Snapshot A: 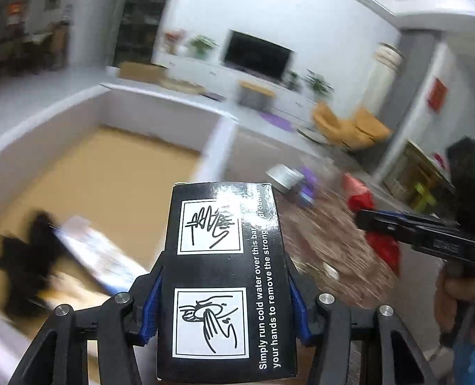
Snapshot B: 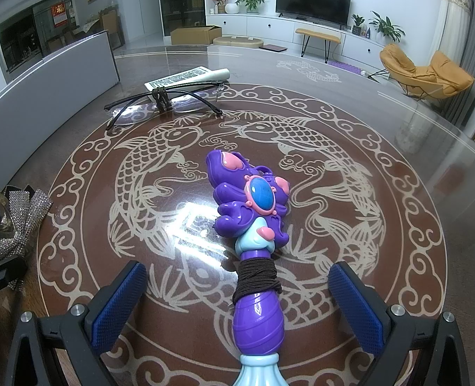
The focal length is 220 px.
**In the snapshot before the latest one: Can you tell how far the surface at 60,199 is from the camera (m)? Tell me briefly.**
Somewhere near 0.253 m.

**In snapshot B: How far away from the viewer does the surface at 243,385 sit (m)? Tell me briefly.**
It's roughly 0.061 m from the lens.

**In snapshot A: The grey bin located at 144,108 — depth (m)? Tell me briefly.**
It's 0.420 m away.

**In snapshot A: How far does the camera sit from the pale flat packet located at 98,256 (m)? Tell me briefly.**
Approximately 0.204 m.

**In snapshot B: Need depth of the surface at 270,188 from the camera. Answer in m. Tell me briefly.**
Somewhere near 0.113 m.

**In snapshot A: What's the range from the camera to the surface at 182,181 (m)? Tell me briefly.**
It's about 0.379 m away.

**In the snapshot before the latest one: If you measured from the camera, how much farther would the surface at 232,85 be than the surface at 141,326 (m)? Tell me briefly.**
The surface at 232,85 is farther by 2.670 m.

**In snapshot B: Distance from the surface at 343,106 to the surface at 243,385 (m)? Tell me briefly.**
I get 0.290 m.

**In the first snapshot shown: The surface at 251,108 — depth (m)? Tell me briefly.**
Close to 2.826 m.

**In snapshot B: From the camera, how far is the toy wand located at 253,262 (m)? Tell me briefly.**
Roughly 0.094 m from the viewpoint.

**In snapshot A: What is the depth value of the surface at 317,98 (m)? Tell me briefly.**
Depth: 2.811 m.

